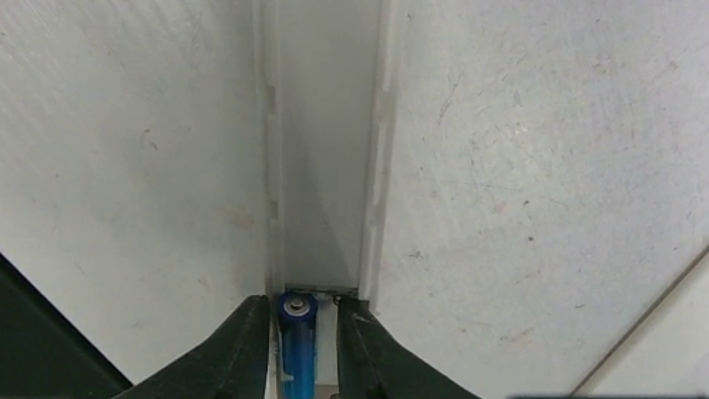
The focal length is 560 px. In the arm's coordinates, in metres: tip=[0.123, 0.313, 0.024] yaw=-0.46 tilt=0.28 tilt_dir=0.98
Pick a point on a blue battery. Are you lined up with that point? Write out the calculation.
Blue battery: pixel (296, 308)
Where the gripper would land: (300, 306)
Error right in the image: about -0.001 m
Error up in the image: about 0.000 m
Image right, in the arm's axes = (cos(yaw), sin(yaw)) = (cos(-0.46), sin(-0.46)) = (0.896, -0.444)
Image up, in the arm's axes = (-sin(yaw), cos(yaw)) = (0.444, 0.896)
Move = error right * image right + error up * image up = -0.001 * (0.896, -0.444) + 0.000 * (0.444, 0.896) = (-0.001, 0.000) m
Target = tip + move = (0.123, 0.313) + (-0.001, 0.000) = (0.122, 0.313) m
Distance to move = sqrt((-0.001)^2 + 0.000^2) = 0.001 m
Lined up (within 0.02 m)? 0.001 < 0.02, so yes
